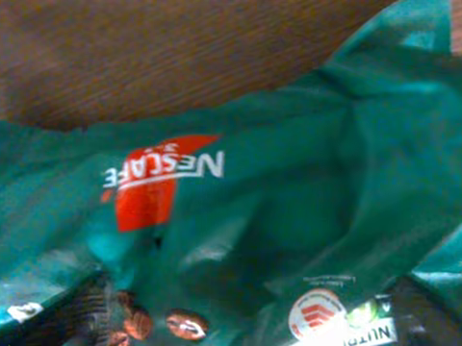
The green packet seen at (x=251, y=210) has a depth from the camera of 7.7 cm.
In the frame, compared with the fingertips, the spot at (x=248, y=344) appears lower.
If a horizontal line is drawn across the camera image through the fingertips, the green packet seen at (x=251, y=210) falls above it.
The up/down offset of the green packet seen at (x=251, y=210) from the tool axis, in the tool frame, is 3.0 cm up.
